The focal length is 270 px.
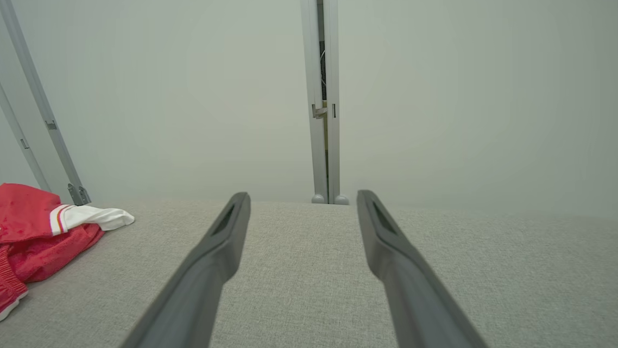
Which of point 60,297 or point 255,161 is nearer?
point 60,297

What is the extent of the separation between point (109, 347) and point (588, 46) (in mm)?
914

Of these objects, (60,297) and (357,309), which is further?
(60,297)

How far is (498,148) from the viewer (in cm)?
64.5

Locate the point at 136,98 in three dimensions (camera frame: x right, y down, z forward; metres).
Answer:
(-0.539, -0.236, 0.806)

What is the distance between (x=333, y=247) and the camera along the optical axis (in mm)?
354

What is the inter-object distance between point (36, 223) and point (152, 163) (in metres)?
0.571

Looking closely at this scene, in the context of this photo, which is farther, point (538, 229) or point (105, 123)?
point (105, 123)

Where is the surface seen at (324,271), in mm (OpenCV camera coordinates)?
(18, 114, 315)

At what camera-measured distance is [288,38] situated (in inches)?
25.78

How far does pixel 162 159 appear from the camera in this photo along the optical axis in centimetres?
87.2

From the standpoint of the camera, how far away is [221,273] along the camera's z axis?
0.080 meters

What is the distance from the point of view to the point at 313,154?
2.473 feet

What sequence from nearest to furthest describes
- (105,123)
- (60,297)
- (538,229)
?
1. (60,297)
2. (538,229)
3. (105,123)

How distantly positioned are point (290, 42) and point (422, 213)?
498mm

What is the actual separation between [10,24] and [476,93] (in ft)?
4.532

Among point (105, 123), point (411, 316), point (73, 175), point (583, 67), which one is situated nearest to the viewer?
point (411, 316)

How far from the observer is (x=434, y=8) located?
0.574 metres

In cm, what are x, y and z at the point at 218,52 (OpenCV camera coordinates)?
(-23.9, -32.3, 70.1)

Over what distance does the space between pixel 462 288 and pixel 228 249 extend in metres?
0.288

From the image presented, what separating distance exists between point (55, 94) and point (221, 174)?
67.6cm

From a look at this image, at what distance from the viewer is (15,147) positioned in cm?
82.4

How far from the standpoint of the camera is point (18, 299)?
28.2cm
